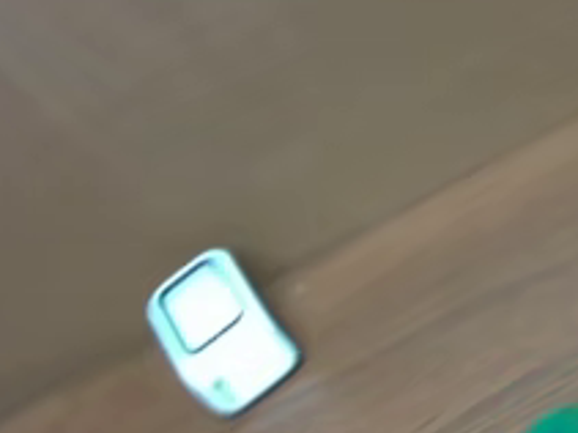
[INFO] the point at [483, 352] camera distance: 71.1 cm
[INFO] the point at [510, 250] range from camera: 76.6 cm
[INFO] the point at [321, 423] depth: 76.7 cm
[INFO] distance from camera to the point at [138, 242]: 90.5 cm
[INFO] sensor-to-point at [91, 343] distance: 99.7 cm
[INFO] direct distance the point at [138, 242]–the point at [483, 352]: 36.4 cm
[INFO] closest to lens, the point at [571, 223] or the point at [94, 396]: the point at [571, 223]
